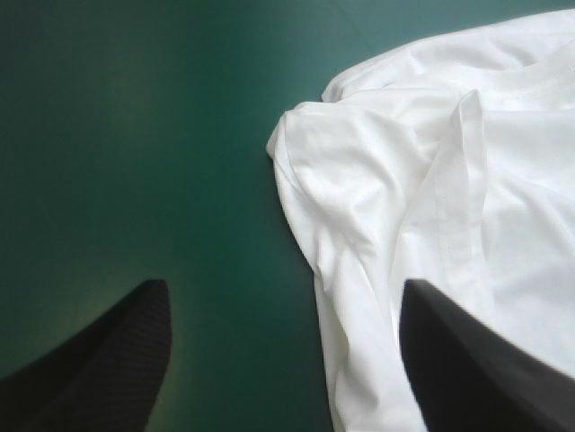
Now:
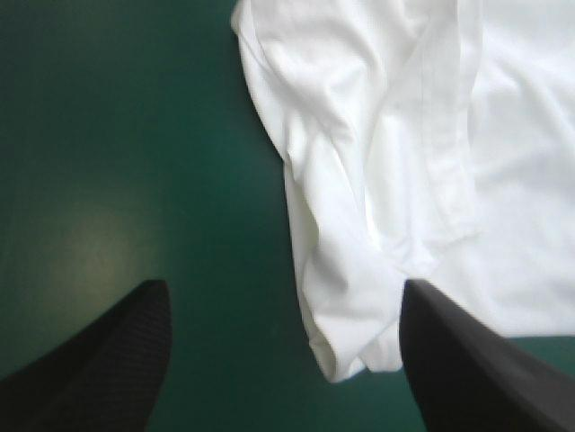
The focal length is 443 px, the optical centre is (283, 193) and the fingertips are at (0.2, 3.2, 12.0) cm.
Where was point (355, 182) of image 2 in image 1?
[381, 296]
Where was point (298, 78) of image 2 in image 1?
[326, 198]
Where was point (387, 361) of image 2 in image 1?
out of view
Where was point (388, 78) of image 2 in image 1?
[406, 198]
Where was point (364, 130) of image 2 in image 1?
[386, 246]
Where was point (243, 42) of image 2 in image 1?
[278, 167]
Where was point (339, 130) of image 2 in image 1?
[363, 246]
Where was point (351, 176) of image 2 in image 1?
[377, 291]
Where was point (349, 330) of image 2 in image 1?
out of view
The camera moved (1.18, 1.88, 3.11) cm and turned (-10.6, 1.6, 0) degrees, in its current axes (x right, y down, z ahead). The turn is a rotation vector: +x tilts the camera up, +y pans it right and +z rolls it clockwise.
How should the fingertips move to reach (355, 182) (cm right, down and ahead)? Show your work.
Match in image 1: (381, 296)
Lens distortion: small
Without the rotation = (381, 296) rotated by (10.6, -1.6, 0) degrees = (366, 212)
Disparity in y = 212 - 182 = 30 px
Pixels from centre = 212 - 193 = 19 px
Depth = (focal length * move down - pixels from centre * move ahead) / disparity = (443 * 1.88 - 19 * 3.11) / 30 = (832.84 - 59.09) / 30 = 773.75 / 30 = 25.8 cm
Right of the camera = (x - centre x) * depth / focal length = (355 - 283) * 25.8 / 443 = 4.2 cm
Down from the camera = (y - centre y) * depth / focal length = (182 - 193) * 25.8 / 443 = -0.6 cm
Offset = (right, down, depth) - fingertips = (4.2, -0.6, 25.8) - (0.2, 3.2, 12.0) = (4.0, -3.8, 13.8) cm
Between the fingers? no
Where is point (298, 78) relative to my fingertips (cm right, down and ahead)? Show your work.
Match in image 1: (326, 198)
Lens distortion: small
Without the rotation = (326, 198) rotated by (10.6, -1.6, 0) degrees = (314, 115)
Disparity in y = 115 - 78 = 37 px
Pixels from centre = 115 - 193 = -78 px
Depth = (focal length * move down - pixels from centre * move ahead) / disparity = (443 * 1.88 - (-78) * 3.11) / 37 = (832.84 - (-242.58)) / 37 = 1075.42 / 37 = 29.1 cm
Right of the camera = (x - centre x) * depth / focal length = (298 - 283) * 29.1 / 443 = 1.0 cm
Down from the camera = (y - centre y) * depth / focal length = (78 - 193) * 29.1 / 443 = -7.6 cm
Offset = (right, down, depth) - fingertips = (1.0, -7.6, 29.1) - (0.2, 3.2, 12.0) = (0.8, -10.8, 17.1) cm
Between the fingers? no
